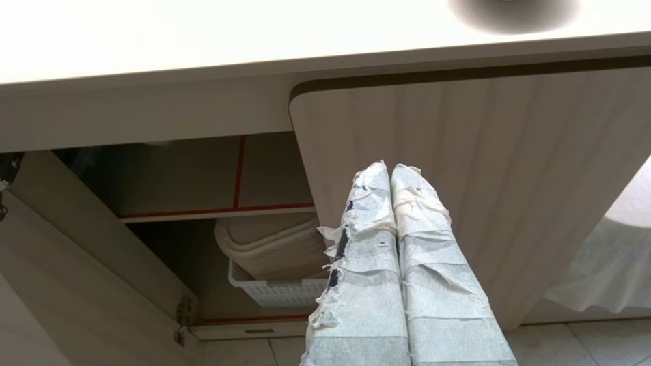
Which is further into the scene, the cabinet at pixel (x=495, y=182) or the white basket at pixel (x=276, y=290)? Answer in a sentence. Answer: It's the white basket.
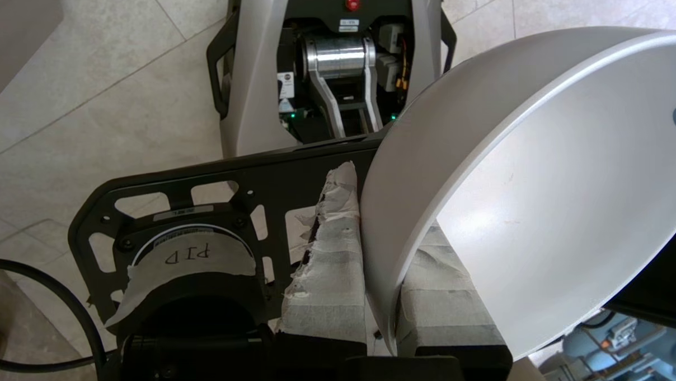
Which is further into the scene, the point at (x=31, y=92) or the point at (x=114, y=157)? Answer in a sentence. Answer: It's the point at (x=114, y=157).
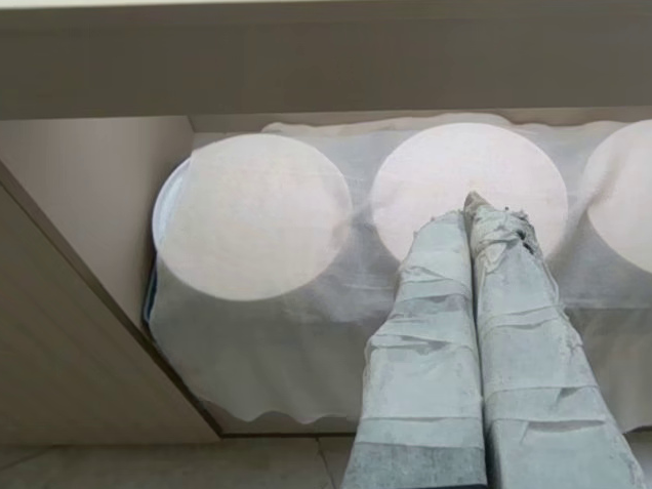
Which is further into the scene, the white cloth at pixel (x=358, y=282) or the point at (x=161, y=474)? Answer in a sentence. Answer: It's the point at (x=161, y=474).
